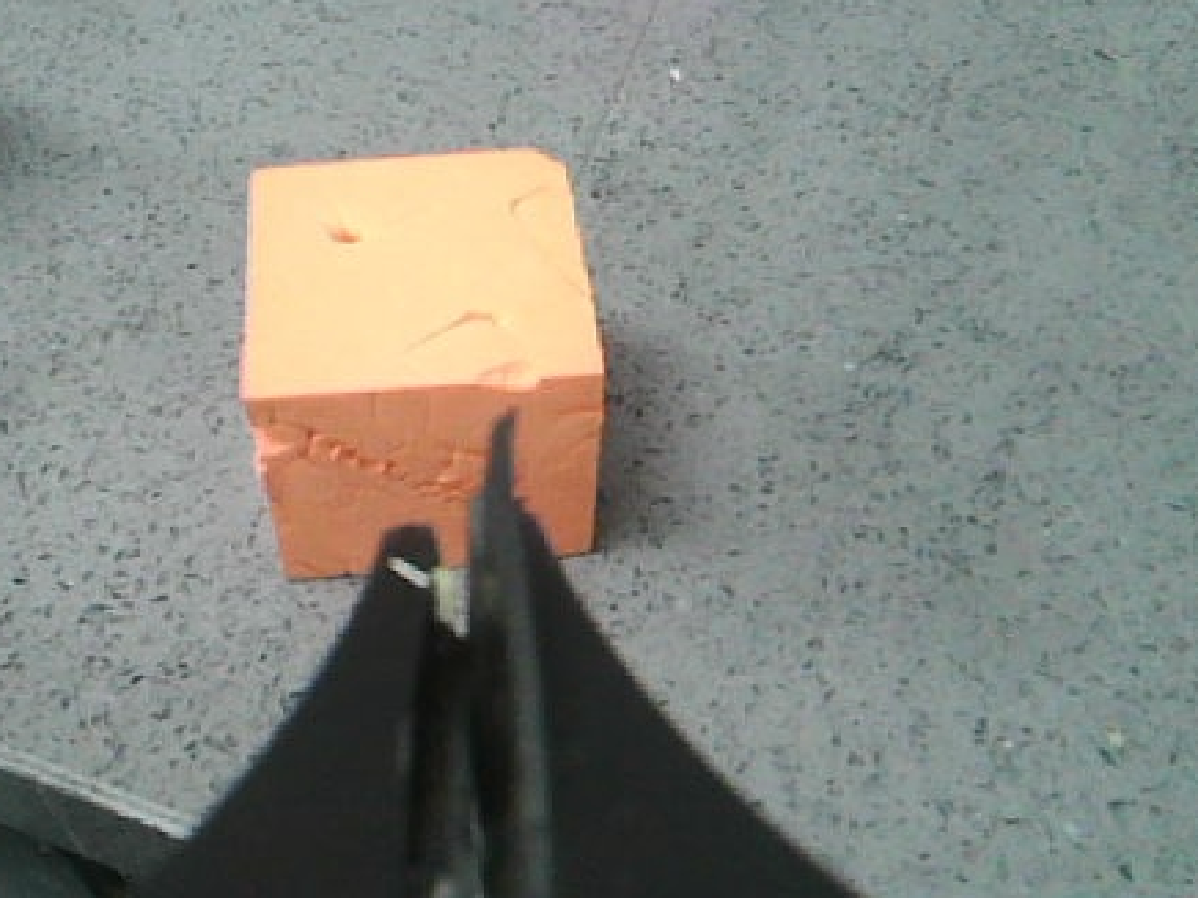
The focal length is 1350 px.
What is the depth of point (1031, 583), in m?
0.27
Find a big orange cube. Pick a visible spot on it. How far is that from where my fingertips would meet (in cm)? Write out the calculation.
Where the fingertips would meet: pixel (473, 625), depth ≈ 11.7 cm
Big orange cube: pixel (421, 300), depth ≈ 24.4 cm
Ahead = object depth − fingertip depth = 24.4 − 11.7 = 12.7 cm
Right of the fingertips ≈ -0.6 cm
Down from the fingertips ≈ -2.4 cm
Straight-line distance = √(ahead² + right² + down²) = √(12.7² + (-0.6)² + (-2.4)²) = 12.9 cm
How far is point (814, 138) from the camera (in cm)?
35.9
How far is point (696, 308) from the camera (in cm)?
31.9
